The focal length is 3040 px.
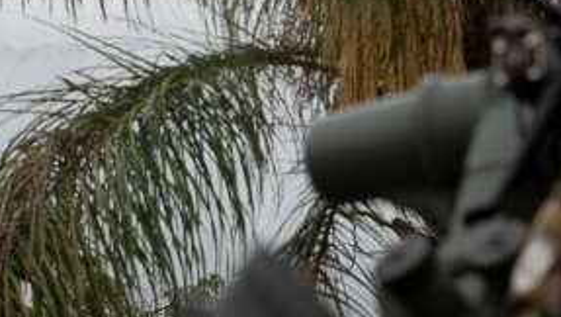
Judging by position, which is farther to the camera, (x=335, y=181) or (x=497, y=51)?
(x=335, y=181)

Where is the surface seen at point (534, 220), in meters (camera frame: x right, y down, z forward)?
(0.47, 0.11, 5.63)

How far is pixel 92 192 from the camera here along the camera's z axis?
1367 centimetres

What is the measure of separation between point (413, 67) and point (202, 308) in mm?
9659

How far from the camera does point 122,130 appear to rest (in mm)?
13637

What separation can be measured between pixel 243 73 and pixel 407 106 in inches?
291

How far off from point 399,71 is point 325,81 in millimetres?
910

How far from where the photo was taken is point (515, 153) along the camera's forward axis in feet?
18.5

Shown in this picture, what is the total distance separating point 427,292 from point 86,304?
850cm

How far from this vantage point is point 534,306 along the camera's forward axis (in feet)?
15.9

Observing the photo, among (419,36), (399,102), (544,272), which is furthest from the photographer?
(419,36)

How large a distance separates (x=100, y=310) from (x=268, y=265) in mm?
10423

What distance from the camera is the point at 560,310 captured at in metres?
4.75

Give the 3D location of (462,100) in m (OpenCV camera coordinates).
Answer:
(0.38, -0.12, 6.30)

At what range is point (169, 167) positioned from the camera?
1360 cm

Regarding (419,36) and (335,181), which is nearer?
(335,181)

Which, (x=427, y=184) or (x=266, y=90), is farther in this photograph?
(x=266, y=90)

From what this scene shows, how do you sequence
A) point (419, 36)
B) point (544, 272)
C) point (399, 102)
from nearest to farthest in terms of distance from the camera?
point (544, 272), point (399, 102), point (419, 36)

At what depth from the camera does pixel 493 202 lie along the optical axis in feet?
18.3

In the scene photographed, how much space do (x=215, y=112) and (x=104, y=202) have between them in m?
0.66

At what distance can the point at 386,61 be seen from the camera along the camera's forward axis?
41.9ft

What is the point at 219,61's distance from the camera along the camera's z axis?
13844mm

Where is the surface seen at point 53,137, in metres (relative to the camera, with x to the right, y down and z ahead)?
(-1.04, -0.09, 13.92)
